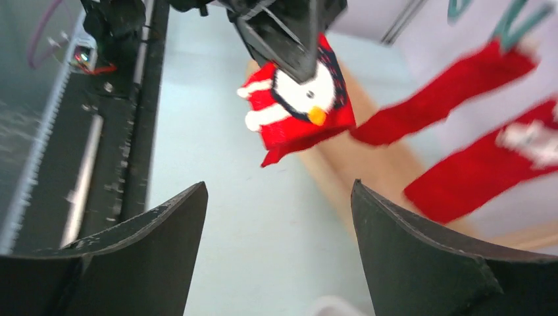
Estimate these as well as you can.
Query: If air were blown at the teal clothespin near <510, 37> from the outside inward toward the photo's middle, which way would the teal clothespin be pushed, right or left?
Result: left
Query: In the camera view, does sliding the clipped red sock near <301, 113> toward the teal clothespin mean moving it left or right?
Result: right
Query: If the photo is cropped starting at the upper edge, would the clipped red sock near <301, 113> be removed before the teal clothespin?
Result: no
